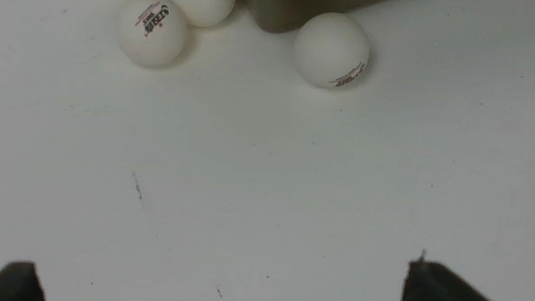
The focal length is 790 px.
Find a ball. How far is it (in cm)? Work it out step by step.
Location: (331, 41)
Edge pixels: (294, 51), (369, 51)
Size in pixels = 369 − 294 = 75 px
Real size ≈ 4.0 cm
Depth = focal length × real size ÷ size in pixels = 790 × 4.0 ÷ 75 = 42.1 cm
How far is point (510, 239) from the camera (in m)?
0.38
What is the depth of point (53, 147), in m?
0.42
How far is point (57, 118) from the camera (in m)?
0.44
